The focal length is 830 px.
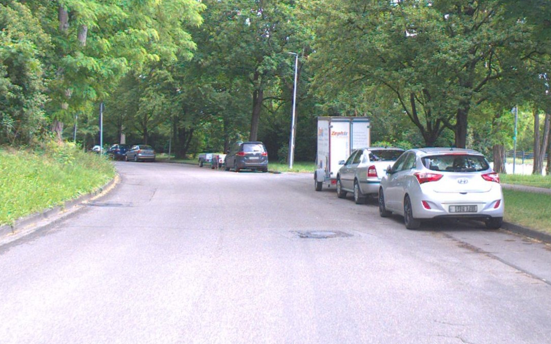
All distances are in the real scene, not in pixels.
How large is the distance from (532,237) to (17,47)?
46.3 feet

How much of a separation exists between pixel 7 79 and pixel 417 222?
12692 mm

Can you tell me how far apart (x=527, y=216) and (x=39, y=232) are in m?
8.74

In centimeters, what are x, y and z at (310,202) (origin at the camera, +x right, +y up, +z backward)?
(92, -77, -2159)

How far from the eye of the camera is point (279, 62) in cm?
4565

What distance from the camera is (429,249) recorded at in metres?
12.4

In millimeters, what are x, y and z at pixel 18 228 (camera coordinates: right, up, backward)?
(-4103, -847, -13812)

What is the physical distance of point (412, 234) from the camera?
14273mm

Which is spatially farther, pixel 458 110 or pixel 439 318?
pixel 458 110

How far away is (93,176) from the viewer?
23692 mm

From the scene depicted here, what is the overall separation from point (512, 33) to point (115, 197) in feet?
40.1

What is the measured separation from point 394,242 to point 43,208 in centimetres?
688

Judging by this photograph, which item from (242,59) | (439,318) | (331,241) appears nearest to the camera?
(439,318)

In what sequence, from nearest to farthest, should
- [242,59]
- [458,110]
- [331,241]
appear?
[331,241] < [458,110] < [242,59]

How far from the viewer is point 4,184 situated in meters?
17.8

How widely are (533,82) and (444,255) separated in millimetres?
18949

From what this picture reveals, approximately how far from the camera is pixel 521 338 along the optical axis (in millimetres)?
6595

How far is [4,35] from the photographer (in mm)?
22240

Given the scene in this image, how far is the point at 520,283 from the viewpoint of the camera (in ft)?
30.8

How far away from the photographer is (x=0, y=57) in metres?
21.2

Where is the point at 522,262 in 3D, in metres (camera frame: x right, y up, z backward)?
(3.31, -1.16, -10.87)

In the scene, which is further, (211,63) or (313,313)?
(211,63)

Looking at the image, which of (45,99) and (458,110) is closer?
(45,99)
